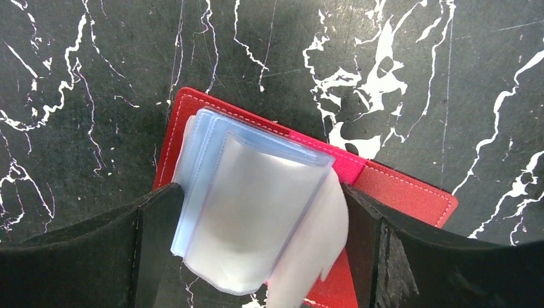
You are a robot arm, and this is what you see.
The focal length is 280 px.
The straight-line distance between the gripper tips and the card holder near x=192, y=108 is 5.4 cm.
